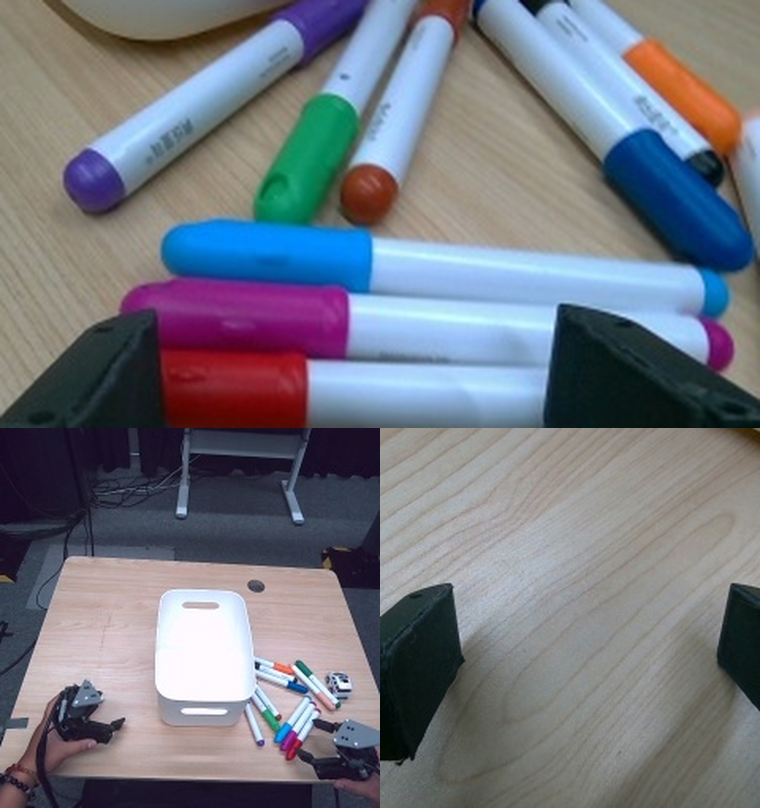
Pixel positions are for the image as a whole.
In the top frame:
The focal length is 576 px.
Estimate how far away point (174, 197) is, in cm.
15.6
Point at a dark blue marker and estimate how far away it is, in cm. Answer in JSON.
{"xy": [620, 131], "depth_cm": 17.3}
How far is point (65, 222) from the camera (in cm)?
14.7
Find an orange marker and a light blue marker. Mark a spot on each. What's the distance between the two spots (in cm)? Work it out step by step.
Orange marker: pixel (657, 83), depth ≈ 19.4 cm
Light blue marker: pixel (436, 264), depth ≈ 13.5 cm
Gap across the image ≈ 11.1 cm
Depth gap = 19.4 − 13.5 = 5.9 cm
Total distance = √(gap across the image² + depth gap²) = √(11.1² + 5.9²) = 12.6 cm
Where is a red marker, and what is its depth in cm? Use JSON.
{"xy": [350, 398], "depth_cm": 11.5}
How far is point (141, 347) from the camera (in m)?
0.081
